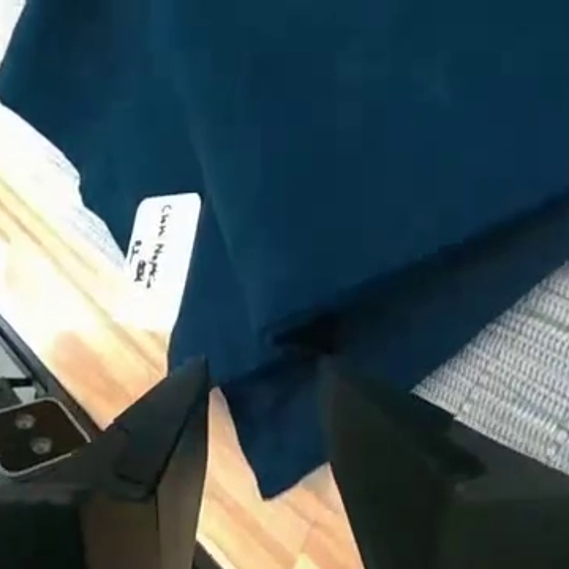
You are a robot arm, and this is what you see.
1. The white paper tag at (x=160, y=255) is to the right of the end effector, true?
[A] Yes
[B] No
B
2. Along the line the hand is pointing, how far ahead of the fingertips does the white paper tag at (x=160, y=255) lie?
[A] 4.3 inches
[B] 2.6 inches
A
